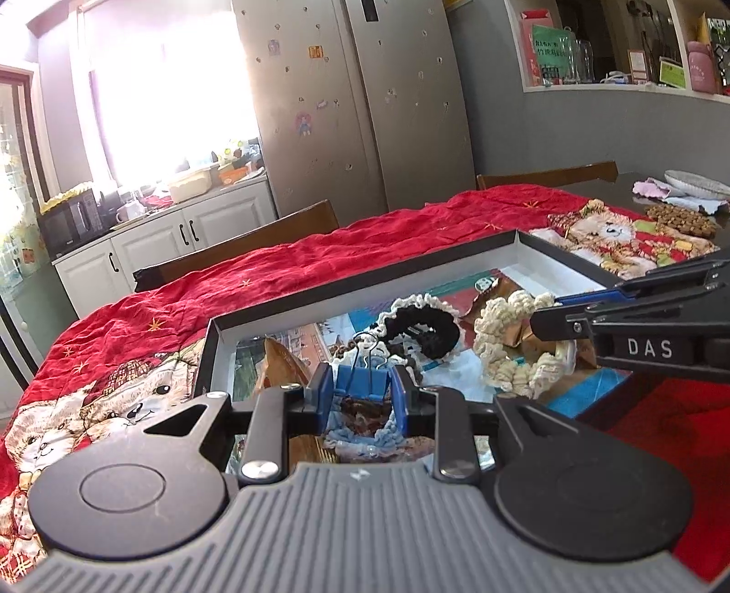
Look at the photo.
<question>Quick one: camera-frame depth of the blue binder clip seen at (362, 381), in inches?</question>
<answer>About 5.8 in.</answer>
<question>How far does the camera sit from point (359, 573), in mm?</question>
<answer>About 36 mm.</answer>
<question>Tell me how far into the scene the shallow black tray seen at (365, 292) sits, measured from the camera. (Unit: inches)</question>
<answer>About 12.0 in.</answer>
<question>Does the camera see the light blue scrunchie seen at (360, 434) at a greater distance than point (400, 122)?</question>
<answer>No.</answer>
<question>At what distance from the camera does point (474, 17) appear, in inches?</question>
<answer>About 41.8 in.</answer>
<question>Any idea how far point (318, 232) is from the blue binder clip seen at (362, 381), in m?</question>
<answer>About 0.594 m.</answer>
